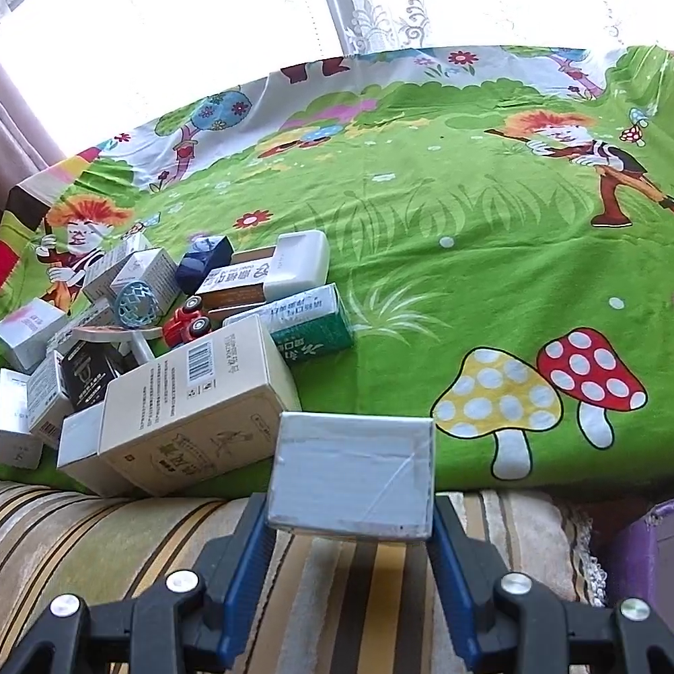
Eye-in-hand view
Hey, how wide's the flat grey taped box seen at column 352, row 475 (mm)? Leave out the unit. 41
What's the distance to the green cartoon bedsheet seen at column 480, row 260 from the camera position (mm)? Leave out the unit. 251
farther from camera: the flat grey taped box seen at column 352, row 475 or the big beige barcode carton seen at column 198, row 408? big beige barcode carton
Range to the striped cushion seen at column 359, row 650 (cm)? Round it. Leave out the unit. 10
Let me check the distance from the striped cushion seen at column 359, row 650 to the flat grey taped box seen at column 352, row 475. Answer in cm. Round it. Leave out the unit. 5
